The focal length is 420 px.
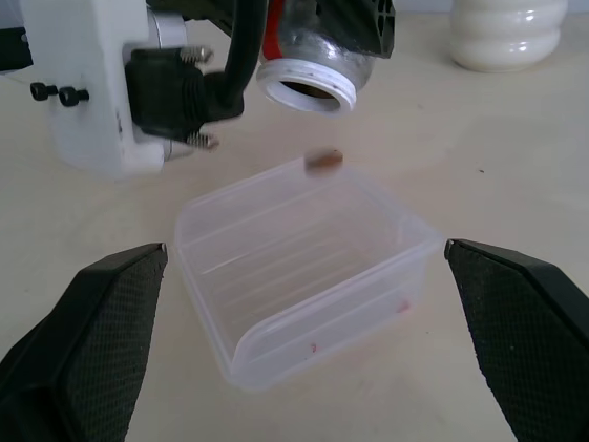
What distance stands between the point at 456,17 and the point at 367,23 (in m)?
0.32

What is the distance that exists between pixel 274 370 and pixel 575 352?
0.13 m

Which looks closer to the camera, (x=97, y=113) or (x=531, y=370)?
(x=531, y=370)

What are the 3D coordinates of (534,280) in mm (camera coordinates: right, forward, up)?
(42, 73, -10)

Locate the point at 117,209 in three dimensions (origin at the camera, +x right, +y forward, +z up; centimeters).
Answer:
(-13.4, 30.5, 0.9)

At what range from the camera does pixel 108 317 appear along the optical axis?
0.07 m

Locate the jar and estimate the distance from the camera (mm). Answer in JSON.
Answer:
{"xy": [310, 76], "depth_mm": 151}

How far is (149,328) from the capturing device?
0.09m

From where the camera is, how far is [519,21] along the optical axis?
37.6 cm

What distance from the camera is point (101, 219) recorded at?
11.73 inches

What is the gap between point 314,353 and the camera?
0.18 metres

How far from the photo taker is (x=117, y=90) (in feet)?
0.37

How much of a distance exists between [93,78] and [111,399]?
0.09 meters

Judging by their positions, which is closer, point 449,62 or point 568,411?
point 568,411

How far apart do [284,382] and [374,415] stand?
4.0 centimetres

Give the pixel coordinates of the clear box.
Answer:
[303, 259]

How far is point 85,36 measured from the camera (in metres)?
0.11

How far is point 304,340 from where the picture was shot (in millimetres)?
177

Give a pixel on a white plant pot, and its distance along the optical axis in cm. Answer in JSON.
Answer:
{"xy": [508, 18], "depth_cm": 37.6}

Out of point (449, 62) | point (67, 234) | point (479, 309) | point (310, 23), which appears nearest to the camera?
point (479, 309)
